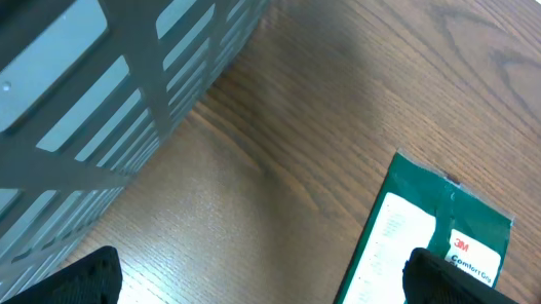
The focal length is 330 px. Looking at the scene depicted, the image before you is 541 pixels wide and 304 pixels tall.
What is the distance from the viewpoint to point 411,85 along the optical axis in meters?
0.339

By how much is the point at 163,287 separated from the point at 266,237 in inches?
3.57

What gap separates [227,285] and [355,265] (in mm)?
111

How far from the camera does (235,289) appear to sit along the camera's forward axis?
0.892 ft

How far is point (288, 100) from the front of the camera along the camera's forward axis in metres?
0.309

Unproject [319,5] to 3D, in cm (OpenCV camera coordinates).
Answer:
(4.9, -14.6, 33.2)

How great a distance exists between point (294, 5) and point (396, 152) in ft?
0.572

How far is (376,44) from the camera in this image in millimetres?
338

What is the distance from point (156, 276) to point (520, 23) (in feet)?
1.522

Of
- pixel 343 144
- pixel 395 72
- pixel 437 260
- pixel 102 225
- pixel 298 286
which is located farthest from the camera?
pixel 395 72

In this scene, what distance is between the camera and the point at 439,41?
355 millimetres

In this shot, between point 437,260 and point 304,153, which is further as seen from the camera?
point 304,153

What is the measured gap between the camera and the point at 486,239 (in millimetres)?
320

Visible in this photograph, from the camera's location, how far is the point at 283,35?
0.318 m

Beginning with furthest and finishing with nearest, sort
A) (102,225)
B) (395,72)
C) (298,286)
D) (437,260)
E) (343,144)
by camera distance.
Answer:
(395,72)
(343,144)
(298,286)
(102,225)
(437,260)

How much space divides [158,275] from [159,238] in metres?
0.029

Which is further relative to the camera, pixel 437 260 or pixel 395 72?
pixel 395 72

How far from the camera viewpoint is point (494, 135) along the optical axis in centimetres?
34.9

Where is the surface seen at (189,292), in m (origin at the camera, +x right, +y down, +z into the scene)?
(-0.065, 0.112, 0.264)

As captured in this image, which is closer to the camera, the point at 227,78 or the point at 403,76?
the point at 227,78

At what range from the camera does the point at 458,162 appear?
33.5cm

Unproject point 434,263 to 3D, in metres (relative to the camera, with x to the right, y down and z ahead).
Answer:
(0.041, 0.027, 0.083)

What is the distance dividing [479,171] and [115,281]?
1.158 ft
